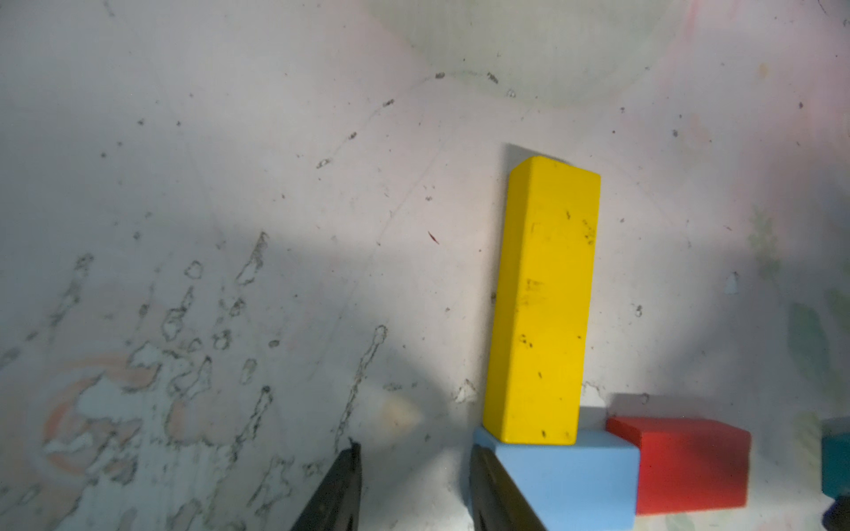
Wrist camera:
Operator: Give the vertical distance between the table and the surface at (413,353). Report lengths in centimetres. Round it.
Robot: 0cm
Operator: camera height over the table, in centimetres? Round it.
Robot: 10cm
